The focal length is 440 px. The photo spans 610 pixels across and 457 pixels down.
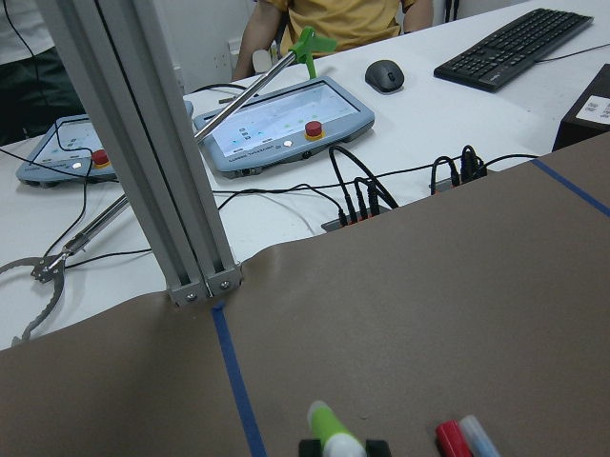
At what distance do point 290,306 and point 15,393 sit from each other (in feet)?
0.805

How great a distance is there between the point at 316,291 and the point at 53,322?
14.84 inches

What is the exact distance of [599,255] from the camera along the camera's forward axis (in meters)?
0.411

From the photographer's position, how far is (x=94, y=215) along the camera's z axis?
74.1 centimetres

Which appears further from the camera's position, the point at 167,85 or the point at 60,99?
the point at 60,99

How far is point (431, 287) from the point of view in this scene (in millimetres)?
406

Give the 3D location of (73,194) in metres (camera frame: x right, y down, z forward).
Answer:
(-0.418, -0.058, 0.794)

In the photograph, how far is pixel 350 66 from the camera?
3.485 feet

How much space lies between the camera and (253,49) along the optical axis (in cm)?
154.0

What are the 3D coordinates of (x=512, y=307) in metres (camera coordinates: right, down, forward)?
(0.179, 0.070, 0.379)

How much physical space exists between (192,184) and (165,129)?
2.03 inches

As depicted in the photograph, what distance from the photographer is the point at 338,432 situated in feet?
0.580

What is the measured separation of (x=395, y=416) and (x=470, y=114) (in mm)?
665

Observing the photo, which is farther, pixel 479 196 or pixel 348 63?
pixel 348 63

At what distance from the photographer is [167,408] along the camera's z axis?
1.136 ft

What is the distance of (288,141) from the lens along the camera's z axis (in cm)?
77.7

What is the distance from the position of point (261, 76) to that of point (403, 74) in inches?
13.19

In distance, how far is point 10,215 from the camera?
0.768m

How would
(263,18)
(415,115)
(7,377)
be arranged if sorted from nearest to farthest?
(7,377) → (415,115) → (263,18)

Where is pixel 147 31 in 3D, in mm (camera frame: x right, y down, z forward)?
(-100, -124, 278)

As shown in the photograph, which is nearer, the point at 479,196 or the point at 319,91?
the point at 479,196

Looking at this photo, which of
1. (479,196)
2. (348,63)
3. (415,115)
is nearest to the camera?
(479,196)

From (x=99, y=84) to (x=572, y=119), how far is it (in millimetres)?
649
